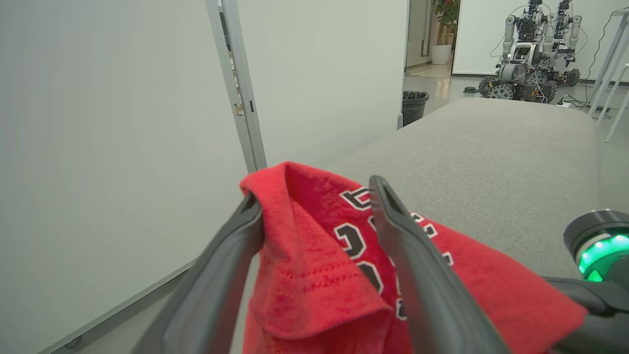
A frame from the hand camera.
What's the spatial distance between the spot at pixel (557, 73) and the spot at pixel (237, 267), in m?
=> The estimated distance from the spot at pixel (237, 267) to the spot at pixel (557, 73) is 3.701 m.
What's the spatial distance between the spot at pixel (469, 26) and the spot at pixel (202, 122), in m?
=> The estimated distance from the spot at pixel (202, 122) to the spot at pixel (469, 26) is 4.239 m.
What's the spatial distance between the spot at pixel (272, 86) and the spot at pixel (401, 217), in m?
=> The estimated distance from the spot at pixel (401, 217) to the spot at pixel (272, 86) is 0.767 m.
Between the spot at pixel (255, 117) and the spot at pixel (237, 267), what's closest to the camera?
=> Between the spot at pixel (255, 117) and the spot at pixel (237, 267), the one more in the foreground is the spot at pixel (237, 267).
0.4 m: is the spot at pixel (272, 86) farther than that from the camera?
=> Yes
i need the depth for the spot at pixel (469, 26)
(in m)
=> The depth of the spot at pixel (469, 26) is 3.409 m.
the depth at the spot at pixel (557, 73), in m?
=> The scene depth at the spot at pixel (557, 73) is 2.454 m.
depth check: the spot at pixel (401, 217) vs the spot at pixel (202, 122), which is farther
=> Between the spot at pixel (401, 217) and the spot at pixel (202, 122), the one lying at greater depth is the spot at pixel (202, 122).
